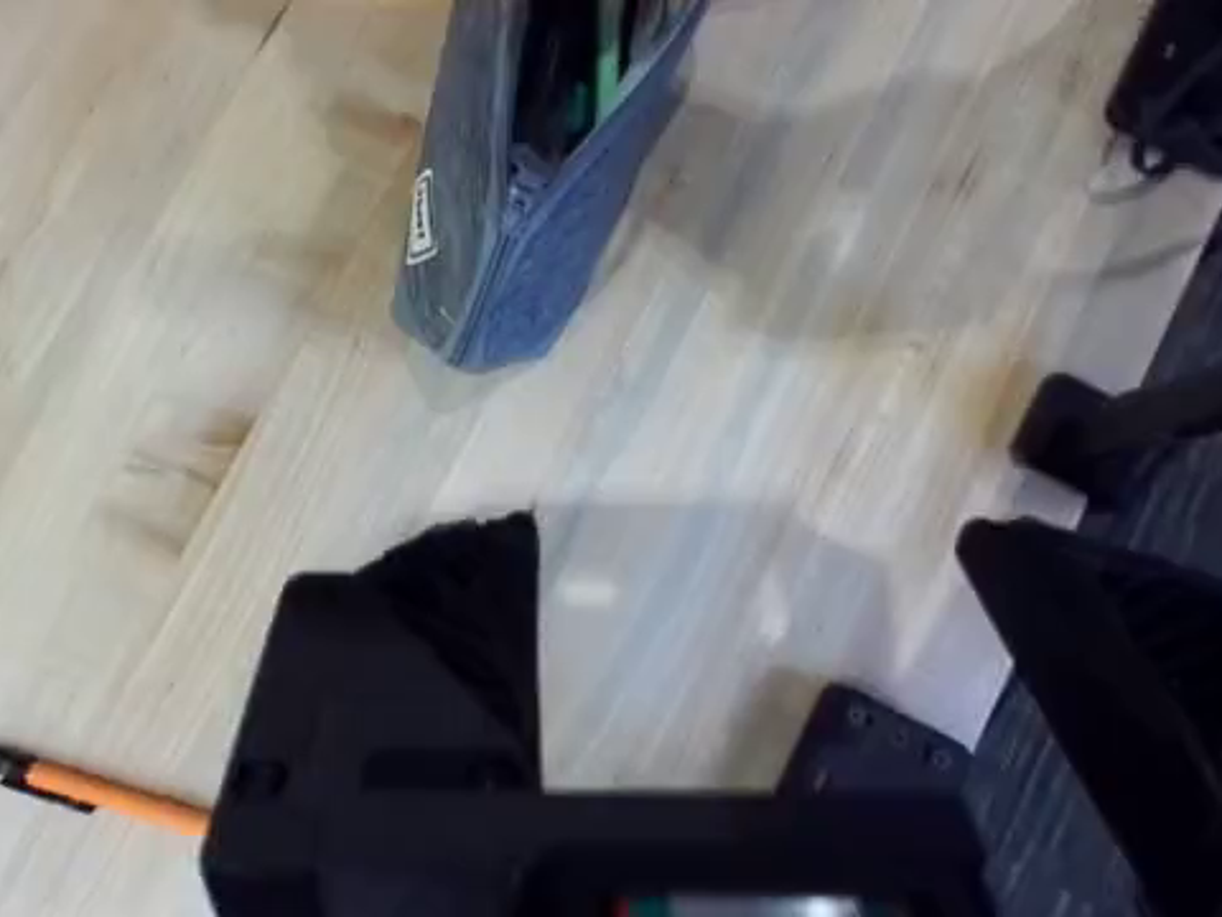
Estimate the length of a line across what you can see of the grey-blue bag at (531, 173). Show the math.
Real size ~ 8.8 cm
Endpoints: (423, 149), (626, 194)
Size in the image = sqrt((626 - 423)**2 + (194 - 149)**2) = 208 px
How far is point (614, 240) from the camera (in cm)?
44.1
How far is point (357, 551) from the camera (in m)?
0.425
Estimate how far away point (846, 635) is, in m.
0.418
